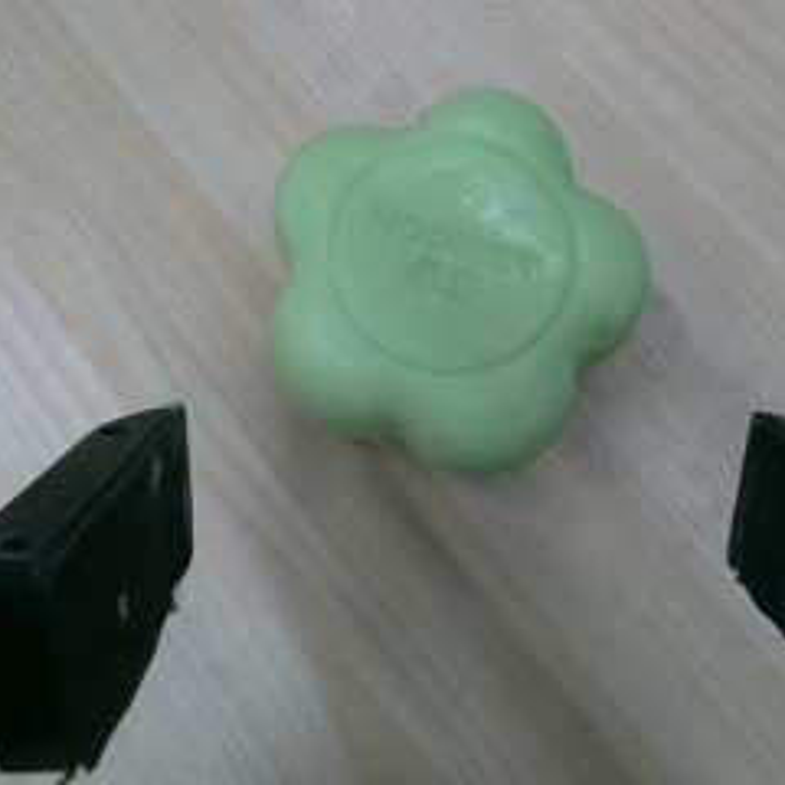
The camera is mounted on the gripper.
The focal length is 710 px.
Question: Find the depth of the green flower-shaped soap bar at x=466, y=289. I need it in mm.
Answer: around 111 mm

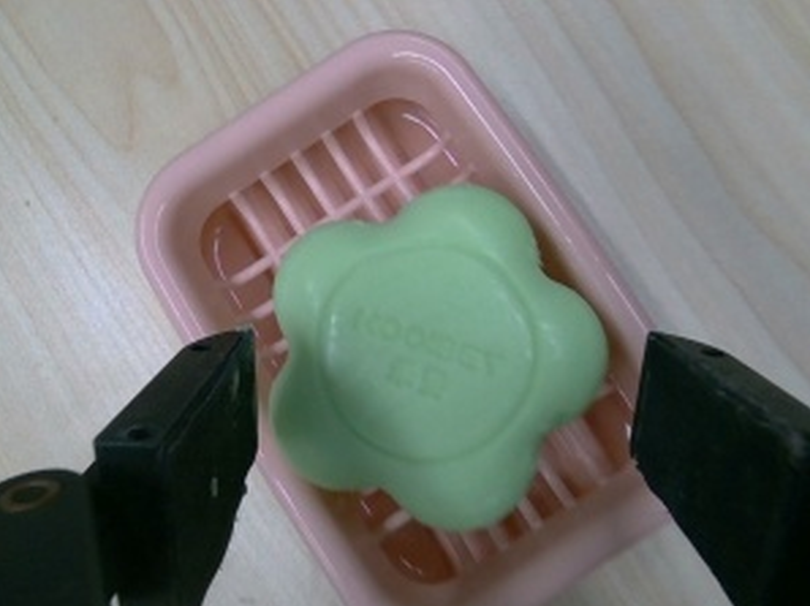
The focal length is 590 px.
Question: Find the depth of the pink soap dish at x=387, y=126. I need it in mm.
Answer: around 138 mm

